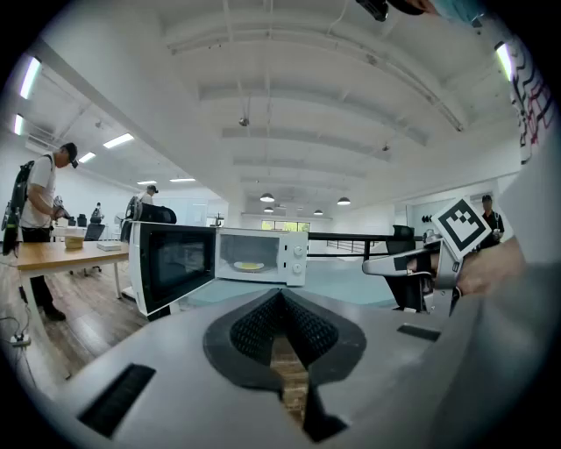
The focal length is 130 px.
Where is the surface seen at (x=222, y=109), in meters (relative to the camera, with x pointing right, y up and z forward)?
(-1.264, 2.509, 2.204)

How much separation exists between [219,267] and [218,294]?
0.538ft

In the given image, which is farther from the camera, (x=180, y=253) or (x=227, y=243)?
(x=227, y=243)

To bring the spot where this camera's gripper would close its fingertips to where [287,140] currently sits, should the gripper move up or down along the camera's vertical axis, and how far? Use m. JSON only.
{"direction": "up", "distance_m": 2.425}

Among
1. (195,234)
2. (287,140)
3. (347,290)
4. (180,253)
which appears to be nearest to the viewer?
(180,253)

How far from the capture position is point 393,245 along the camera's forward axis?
4.120 feet

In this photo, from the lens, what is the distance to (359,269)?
0.854 m

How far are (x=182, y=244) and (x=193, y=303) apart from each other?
0.737 feet

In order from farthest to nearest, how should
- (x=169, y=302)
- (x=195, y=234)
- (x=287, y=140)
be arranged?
(x=287, y=140), (x=195, y=234), (x=169, y=302)

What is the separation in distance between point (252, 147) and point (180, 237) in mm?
4084

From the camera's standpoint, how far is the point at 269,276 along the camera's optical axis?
0.600 metres

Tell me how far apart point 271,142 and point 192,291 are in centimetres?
401.9

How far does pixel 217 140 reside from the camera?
3120 mm

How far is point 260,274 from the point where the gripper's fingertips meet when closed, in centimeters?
53.9

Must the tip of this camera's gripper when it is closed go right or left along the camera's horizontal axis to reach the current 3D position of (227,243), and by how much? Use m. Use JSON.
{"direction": "left", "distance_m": 0.281}

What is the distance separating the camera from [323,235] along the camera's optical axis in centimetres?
136.3

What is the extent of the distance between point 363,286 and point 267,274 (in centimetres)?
47.8

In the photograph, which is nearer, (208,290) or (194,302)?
(194,302)

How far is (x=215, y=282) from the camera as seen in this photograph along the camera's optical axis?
0.546 metres

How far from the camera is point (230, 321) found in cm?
6.1

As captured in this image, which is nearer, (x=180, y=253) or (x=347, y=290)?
(x=180, y=253)

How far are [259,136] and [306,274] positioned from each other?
3.736 metres

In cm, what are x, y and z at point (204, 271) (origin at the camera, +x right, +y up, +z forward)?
(-33.2, -20.7, 51.7)

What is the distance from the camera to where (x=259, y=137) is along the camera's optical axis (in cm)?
324.1

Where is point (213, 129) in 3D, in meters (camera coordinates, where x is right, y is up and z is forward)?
(-1.709, 2.431, 2.747)

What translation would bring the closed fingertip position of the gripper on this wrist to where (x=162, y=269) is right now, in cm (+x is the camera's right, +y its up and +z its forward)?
(-35.0, -7.9, 18.9)

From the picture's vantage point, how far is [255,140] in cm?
336.8
